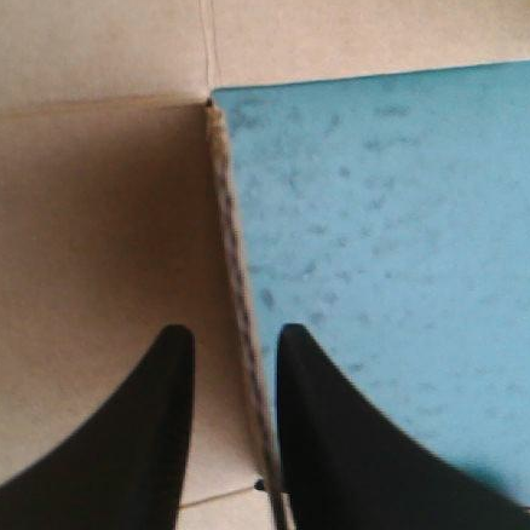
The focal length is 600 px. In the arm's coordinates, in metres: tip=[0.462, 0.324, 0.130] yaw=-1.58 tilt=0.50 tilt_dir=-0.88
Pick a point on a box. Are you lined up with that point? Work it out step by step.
Box: pixel (27, 209)
Spot straight below the gripper: (178, 329)
Gap right in the picture ≈ -0.036 m
Gap up in the picture ≈ 0.031 m
Picture right, in the arm's axes = (cos(yaw), sin(yaw)) = (cos(-1.58), sin(-1.58)) = (-0.009, -1.000)
Picture up, in the arm's axes = (-sin(yaw), cos(yaw)) = (1.000, -0.009)
Move = gap right * picture right + gap up * picture up = -0.036 * (-0.009, -1.000) + 0.031 * (1.000, -0.009) = (0.031, 0.036) m
Goal = tip + move = (0.462, 0.324) + (0.031, 0.036) = (0.493, 0.360) m
Length of the move = sqrt(0.031^2 + 0.036^2) = 0.048 m
Lined up (within 0.02 m)? 0.048 >= 0.02, so no
